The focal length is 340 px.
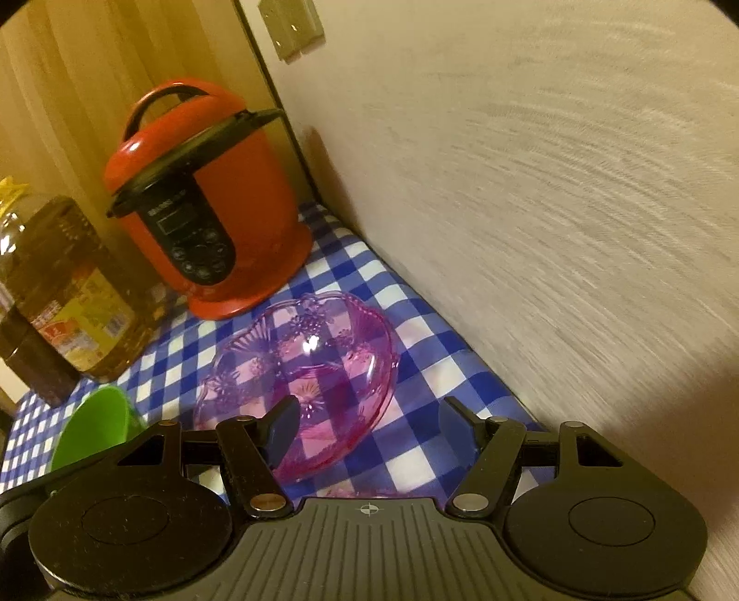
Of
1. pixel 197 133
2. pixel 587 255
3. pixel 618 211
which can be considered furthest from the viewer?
pixel 197 133

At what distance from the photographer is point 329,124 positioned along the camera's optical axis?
0.319 metres

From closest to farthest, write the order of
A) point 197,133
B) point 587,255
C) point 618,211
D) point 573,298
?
point 618,211, point 587,255, point 573,298, point 197,133

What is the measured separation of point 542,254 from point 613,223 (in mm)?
48

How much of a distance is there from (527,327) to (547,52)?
0.144m

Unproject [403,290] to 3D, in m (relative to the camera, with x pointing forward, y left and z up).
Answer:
(0.342, -0.035, 0.030)

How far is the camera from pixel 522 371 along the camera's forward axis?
8.29 inches

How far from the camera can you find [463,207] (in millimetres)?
183

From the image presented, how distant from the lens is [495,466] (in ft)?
0.226

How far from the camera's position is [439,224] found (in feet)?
0.731

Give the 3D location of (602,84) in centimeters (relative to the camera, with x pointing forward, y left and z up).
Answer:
(6.3, -6.7, 6.7)

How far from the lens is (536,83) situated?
86 millimetres

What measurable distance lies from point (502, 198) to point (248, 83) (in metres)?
0.487

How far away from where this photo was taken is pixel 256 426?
0.098 meters

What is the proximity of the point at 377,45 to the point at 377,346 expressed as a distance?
0.231 meters

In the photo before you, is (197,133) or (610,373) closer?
(610,373)

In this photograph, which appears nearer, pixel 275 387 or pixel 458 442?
pixel 458 442

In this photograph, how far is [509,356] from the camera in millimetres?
219

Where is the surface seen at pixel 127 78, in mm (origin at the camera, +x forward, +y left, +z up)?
(328, 364, 366)

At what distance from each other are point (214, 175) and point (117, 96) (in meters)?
0.307

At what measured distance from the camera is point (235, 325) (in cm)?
39.5

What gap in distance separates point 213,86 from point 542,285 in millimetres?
373

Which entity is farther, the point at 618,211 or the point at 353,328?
the point at 353,328
